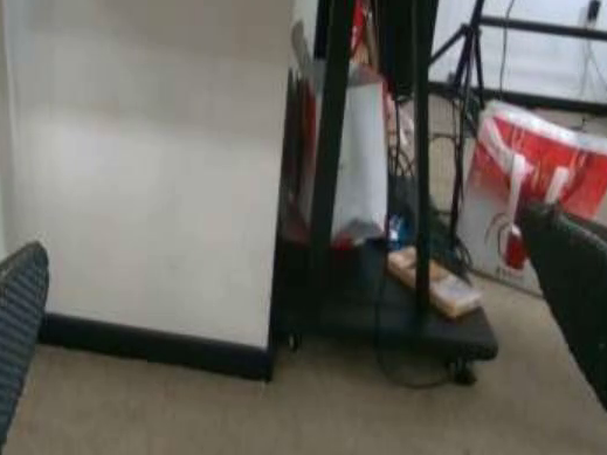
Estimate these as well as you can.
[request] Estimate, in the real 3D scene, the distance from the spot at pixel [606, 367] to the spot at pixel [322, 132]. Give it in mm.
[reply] 913
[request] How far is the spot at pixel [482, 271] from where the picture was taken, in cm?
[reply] 143.2
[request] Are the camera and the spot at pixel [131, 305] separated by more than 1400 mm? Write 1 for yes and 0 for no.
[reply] 0
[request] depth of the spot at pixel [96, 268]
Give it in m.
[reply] 0.937
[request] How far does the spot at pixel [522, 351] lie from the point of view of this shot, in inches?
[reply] 47.6
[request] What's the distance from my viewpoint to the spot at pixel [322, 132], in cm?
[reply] 99.9
